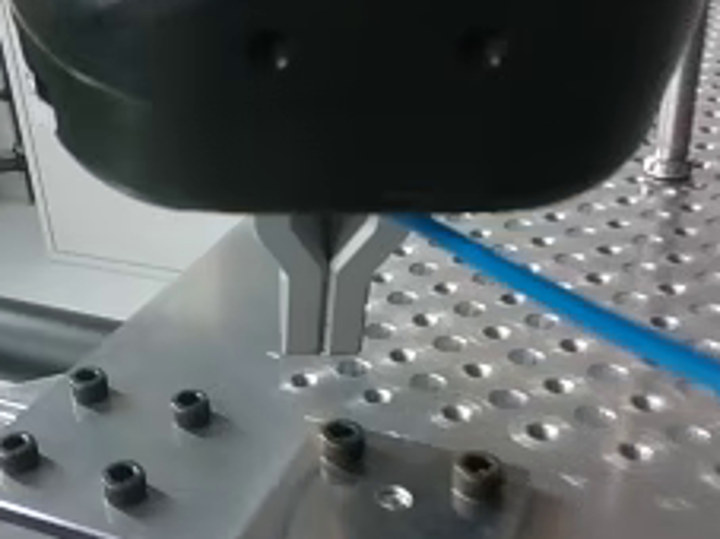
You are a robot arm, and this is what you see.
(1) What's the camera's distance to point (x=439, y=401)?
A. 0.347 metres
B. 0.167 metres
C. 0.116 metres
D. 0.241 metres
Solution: D.
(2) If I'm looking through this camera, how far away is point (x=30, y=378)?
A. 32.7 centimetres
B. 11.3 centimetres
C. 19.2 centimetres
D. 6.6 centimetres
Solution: A.
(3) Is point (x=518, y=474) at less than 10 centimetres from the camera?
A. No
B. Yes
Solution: A.
